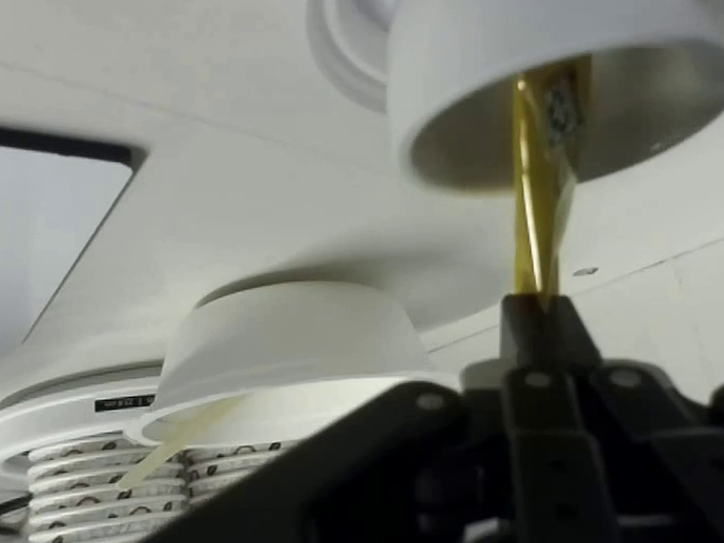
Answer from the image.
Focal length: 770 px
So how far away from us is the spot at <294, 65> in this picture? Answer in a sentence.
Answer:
The image puts the spot at <294, 65> at a depth of 193 mm.
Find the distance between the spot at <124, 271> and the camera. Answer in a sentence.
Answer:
From where the picture was taken, the spot at <124, 271> is about 308 mm away.
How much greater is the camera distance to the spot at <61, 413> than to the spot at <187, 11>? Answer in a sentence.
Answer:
Along the viewing axis, the spot at <61, 413> lies beyond the spot at <187, 11> by 262 mm.
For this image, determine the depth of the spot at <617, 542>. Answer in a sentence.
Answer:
Judging by eye, the spot at <617, 542> is 81 mm from the camera.
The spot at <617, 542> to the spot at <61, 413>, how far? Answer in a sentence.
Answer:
Measured point to point, the spot at <617, 542> and the spot at <61, 413> are 400 mm apart.
